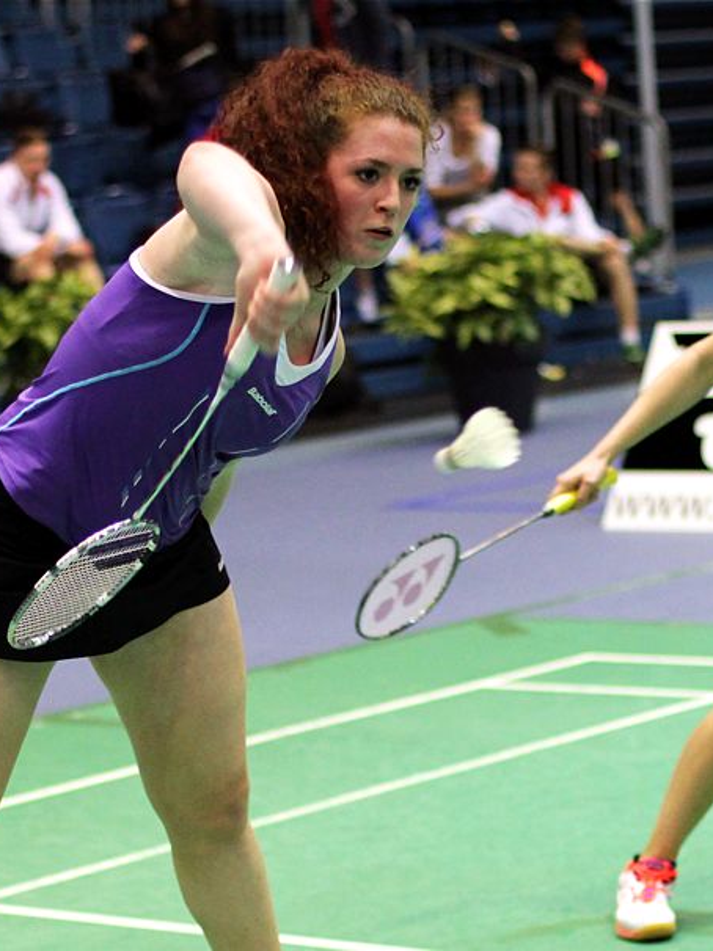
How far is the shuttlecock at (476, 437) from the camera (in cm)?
426.6
